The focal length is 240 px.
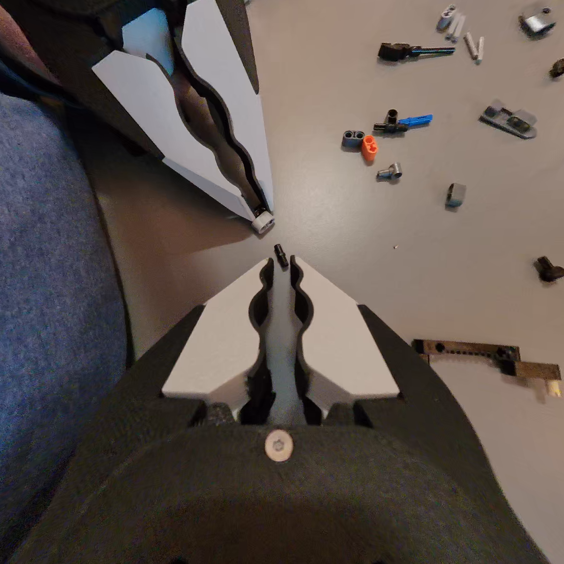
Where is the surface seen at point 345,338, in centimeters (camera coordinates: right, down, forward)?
(2.1, 1.9, 7.9)

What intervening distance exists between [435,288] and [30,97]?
11.87 inches

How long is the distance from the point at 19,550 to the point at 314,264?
149 millimetres

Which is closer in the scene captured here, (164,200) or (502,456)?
(502,456)

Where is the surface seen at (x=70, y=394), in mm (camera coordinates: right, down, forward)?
(-97, 52, 108)

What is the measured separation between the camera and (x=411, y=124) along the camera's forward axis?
0.175 meters

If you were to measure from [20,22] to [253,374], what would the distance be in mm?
157

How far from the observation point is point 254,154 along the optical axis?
0.140m

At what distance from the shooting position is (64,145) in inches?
6.20

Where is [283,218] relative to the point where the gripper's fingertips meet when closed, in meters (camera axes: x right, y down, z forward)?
(0.000, -0.031, 0.017)

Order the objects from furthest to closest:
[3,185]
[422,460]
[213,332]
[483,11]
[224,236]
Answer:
1. [483,11]
2. [224,236]
3. [3,185]
4. [213,332]
5. [422,460]

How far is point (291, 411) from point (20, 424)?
0.119 meters

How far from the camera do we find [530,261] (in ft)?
0.490

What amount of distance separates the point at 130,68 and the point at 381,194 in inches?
6.10

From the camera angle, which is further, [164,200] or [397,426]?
[164,200]

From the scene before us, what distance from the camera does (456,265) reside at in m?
0.153

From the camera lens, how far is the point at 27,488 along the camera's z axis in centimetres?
9.5

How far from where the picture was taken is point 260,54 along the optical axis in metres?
0.204

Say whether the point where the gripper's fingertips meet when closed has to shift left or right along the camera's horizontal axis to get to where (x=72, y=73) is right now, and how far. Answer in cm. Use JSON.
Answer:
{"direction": "left", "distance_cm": 8.9}

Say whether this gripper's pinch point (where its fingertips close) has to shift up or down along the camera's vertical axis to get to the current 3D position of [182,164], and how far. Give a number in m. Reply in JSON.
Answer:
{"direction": "up", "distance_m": 0.049}

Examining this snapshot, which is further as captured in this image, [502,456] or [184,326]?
[502,456]

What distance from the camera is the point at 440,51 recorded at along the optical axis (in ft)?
0.612

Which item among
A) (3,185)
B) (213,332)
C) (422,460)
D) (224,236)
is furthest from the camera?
(224,236)

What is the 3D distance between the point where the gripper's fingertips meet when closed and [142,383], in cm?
10.5

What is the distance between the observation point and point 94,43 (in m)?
0.099

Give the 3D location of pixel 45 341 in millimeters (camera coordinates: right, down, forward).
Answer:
(-104, 26, 104)

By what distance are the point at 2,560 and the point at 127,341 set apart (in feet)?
0.311
